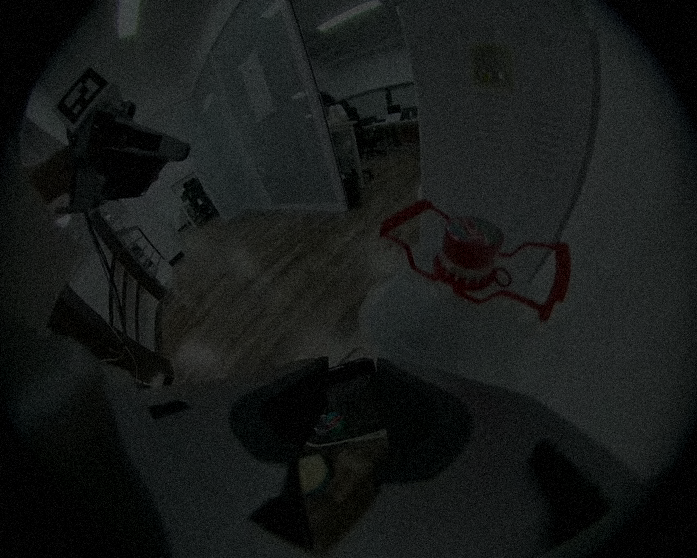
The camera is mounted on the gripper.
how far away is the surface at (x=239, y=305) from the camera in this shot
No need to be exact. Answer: Depth: 36 inches.
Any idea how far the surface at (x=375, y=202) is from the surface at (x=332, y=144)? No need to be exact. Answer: About 25 inches.
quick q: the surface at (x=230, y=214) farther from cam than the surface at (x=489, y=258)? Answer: Yes.
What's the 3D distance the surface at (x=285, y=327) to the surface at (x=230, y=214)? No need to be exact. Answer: About 123 inches apart.
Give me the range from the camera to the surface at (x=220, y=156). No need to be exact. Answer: It's 74 inches away.
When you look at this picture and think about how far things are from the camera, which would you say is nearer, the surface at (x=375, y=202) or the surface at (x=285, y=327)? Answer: Pretty sure it's the surface at (x=285, y=327).
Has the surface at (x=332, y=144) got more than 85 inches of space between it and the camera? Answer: No.
